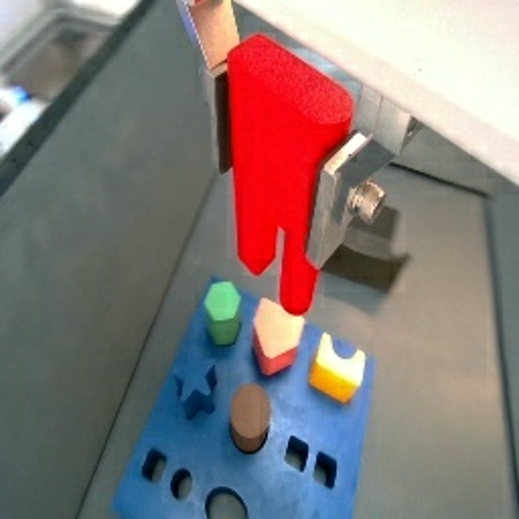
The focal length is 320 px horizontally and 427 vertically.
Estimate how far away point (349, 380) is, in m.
0.331
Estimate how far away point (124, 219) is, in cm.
43.5
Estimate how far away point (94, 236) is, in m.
0.401
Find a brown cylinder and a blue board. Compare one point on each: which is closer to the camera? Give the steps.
Brown cylinder: pixel (252, 404), depth ≈ 31.5 cm
Blue board: pixel (321, 438), depth ≈ 35.1 cm
Comparison: 31.5 < 35.1
Answer: brown cylinder
